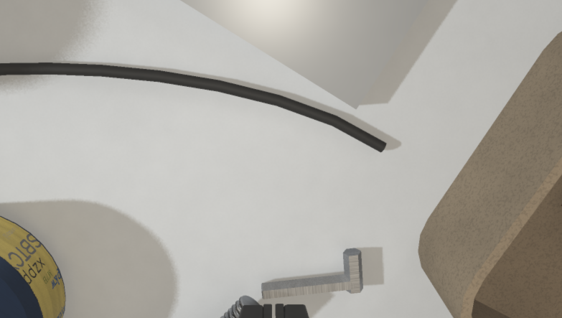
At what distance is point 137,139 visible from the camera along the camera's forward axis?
0.771ft

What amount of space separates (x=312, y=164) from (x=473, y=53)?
8.6 centimetres

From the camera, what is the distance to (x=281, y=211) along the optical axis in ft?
0.813

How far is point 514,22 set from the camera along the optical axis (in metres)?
0.228

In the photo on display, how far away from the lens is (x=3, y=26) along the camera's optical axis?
21.9 centimetres

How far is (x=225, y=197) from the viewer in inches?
9.63

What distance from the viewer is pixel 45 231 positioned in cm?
24.5

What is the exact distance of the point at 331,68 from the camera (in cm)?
22.1

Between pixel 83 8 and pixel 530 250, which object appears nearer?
pixel 83 8

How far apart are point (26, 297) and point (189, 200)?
7.9cm

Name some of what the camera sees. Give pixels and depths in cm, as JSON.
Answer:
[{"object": "hex key", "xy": [321, 283], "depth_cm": 25.2}]

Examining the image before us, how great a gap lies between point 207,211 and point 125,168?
4.2cm

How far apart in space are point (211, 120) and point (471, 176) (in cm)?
11.9

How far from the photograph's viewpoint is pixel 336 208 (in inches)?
9.79

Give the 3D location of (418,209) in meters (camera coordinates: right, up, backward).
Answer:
(0.066, -0.024, -0.251)

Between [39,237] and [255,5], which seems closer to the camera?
[255,5]

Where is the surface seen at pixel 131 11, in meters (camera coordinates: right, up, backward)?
(-0.062, 0.062, -0.220)
